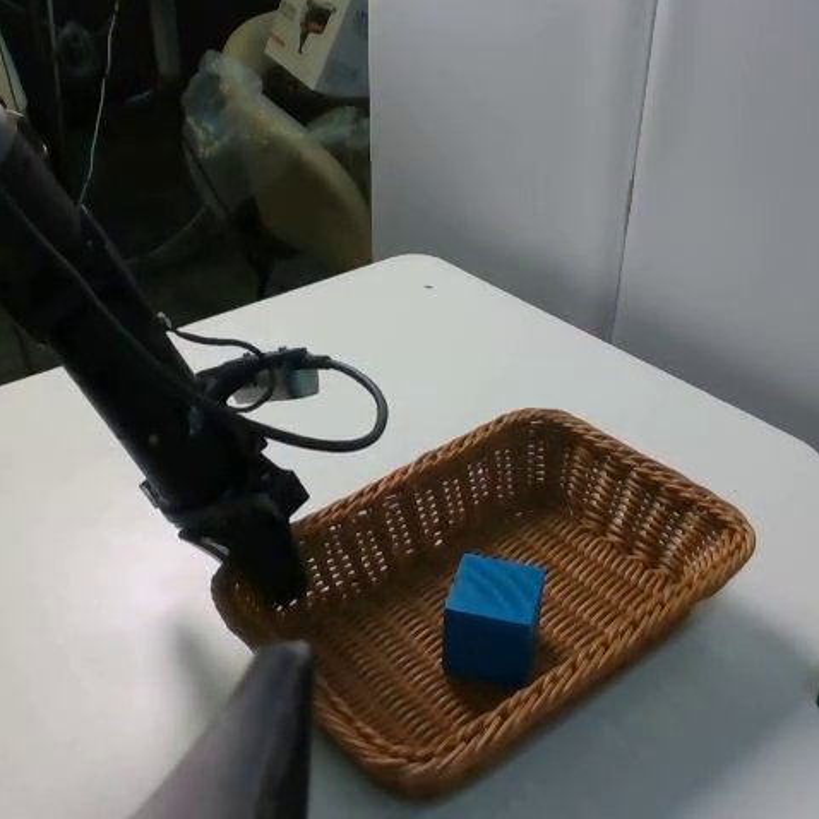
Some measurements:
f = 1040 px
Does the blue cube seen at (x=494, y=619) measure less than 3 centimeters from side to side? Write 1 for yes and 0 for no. 0
